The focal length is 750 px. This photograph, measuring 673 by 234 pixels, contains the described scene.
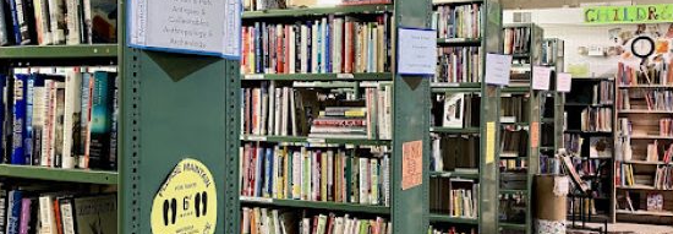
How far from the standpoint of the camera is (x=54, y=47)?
2118 millimetres

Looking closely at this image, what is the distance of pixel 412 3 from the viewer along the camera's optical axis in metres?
3.91

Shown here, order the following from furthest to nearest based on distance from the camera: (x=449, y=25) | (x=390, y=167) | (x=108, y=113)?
(x=449, y=25) → (x=390, y=167) → (x=108, y=113)

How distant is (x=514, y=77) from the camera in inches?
263

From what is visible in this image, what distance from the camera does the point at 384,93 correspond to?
3.88 meters

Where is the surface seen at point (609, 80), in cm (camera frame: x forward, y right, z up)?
(1040, 377, 51)

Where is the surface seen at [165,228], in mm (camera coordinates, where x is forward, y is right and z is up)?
(2074, -471, -307)

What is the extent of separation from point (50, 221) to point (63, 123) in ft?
0.91

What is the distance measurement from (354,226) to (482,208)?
5.86 ft

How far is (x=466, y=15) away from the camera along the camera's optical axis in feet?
18.1

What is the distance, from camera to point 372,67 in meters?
3.92

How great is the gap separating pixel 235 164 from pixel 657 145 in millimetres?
9196

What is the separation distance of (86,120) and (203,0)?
1.54ft

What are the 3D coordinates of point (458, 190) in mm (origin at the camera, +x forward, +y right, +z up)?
(5527, 892, -538)

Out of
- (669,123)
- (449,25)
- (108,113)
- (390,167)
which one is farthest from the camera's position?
(669,123)

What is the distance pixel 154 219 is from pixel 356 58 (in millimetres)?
2100

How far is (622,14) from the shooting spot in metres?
10.7

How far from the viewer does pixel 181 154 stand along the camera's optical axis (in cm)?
213

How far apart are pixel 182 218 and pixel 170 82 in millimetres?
390

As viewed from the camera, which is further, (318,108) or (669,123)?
(669,123)

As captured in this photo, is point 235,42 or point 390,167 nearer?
point 235,42

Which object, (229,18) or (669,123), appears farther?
(669,123)

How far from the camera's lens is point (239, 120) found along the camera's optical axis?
7.91 feet
